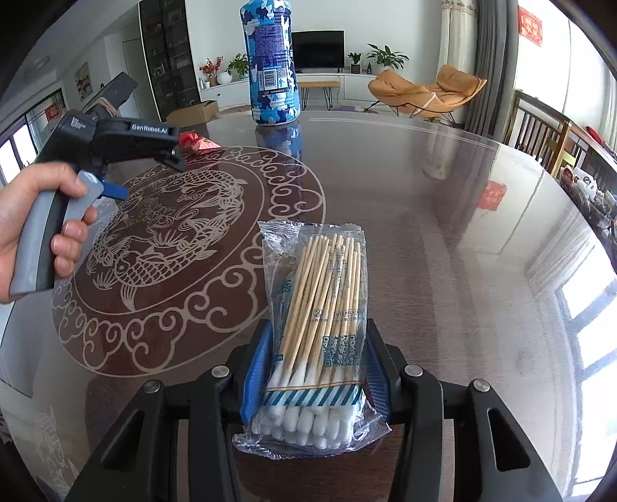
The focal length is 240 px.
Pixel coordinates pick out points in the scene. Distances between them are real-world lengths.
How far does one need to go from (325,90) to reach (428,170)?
2.687 meters

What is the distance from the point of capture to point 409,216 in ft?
0.690

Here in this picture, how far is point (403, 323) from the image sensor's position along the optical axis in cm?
14.3

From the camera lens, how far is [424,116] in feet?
4.750

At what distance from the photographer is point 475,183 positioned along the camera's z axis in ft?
0.841

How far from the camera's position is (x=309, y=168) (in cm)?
27.4

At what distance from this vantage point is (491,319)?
5.40 inches

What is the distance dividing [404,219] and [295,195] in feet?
0.364

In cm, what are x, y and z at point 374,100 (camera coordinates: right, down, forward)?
(73.1, -191.6, 219.8)

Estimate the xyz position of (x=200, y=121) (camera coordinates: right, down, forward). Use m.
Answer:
(-1.393, -1.809, 2.335)

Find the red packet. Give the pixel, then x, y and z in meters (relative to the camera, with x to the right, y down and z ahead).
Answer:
(199, 141), at (-0.180, -0.199, 0.312)

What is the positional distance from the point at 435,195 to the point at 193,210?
271mm

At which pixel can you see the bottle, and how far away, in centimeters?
(272, 66), 29.9 centimeters

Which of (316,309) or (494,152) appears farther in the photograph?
(494,152)

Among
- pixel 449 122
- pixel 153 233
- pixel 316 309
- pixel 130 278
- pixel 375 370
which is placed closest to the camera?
pixel 375 370

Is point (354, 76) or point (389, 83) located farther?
point (354, 76)

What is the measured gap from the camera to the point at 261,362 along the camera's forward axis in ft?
0.286

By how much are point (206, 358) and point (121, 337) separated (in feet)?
0.283

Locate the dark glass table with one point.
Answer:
[424,193]

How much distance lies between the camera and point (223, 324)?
14.9 cm
